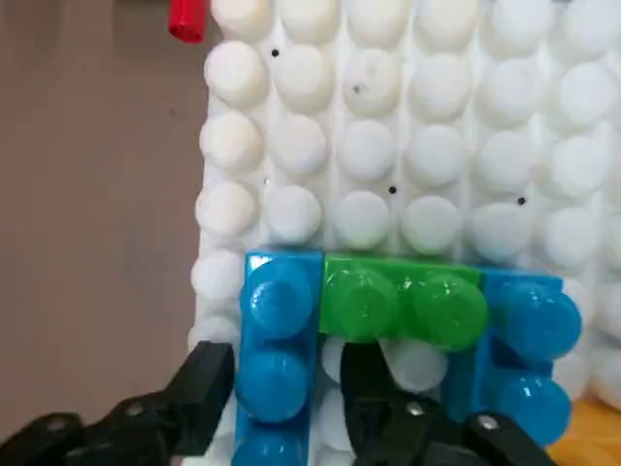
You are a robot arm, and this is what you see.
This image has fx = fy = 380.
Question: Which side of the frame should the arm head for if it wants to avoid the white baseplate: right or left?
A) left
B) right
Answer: A) left

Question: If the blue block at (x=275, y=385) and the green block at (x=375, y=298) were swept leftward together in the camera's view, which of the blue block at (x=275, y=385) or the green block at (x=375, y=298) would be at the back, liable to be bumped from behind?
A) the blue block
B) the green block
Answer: B) the green block

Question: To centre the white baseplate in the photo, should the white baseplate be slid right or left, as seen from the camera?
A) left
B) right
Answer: A) left

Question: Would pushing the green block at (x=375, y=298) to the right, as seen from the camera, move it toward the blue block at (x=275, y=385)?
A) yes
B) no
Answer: B) no

